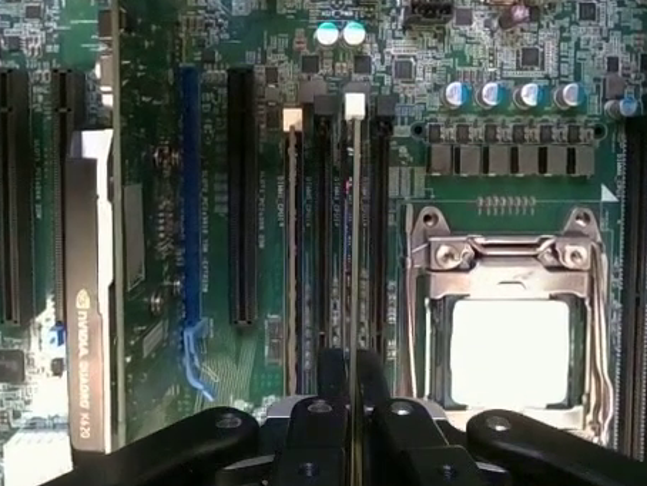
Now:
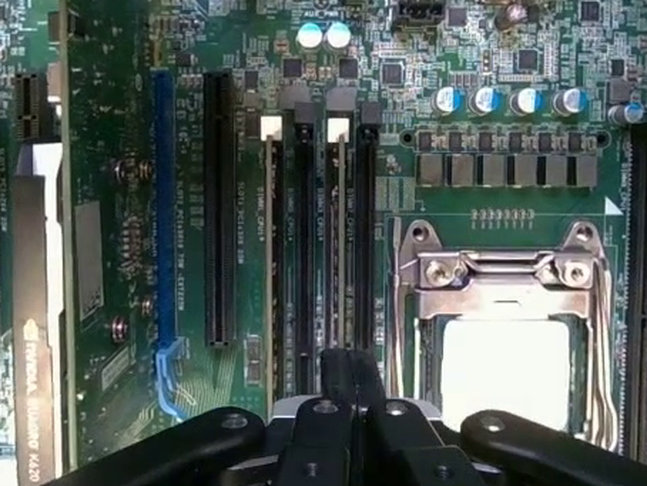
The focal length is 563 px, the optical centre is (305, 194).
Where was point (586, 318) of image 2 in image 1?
[584, 297]
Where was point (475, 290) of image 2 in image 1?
[481, 271]
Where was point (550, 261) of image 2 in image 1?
[551, 244]
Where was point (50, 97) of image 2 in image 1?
[103, 87]
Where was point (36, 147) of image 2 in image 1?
[85, 133]
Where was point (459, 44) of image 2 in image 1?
[466, 42]
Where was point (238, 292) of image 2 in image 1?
[259, 275]
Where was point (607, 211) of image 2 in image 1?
[604, 198]
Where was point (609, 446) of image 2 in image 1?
[606, 420]
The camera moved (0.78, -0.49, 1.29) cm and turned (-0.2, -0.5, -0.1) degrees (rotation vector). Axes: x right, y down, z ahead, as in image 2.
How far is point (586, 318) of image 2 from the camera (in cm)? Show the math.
Same point in image 1: (584, 297)
Lens distortion: small
With the camera's turn undone = (584, 297) rotated by (0.2, 0.5, 0.1) degrees = (590, 296)
Parallax in y = 296 - 318 = -22 px
Pixels from centre = 296 - 194 = 102 px
Depth = (focal length × move down - pixels from centre × move ahead) / parallax = (563 × (-0.49) - 102 × 1.29) / (-22) = (-275.87 - 131.58) / (-22) = -407.45 / (-22) = 18.5 cm
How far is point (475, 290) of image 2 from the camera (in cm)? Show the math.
Same point in image 1: (481, 271)
Lens distortion: small
With the camera's turn undone = (481, 271) rotated by (0.2, 0.5, 0.1) degrees = (486, 270)
Parallax in y = 270 - 290 = -20 px
Pixels from centre = 270 - 194 = 76 px
Depth = (focal length × move down - pixels from centre × move ahead) / parallax = (563 × (-0.49) - 76 × 1.29) / (-20) = (-275.87 - 98.04) / (-20) = -373.91 / (-20) = 18.7 cm
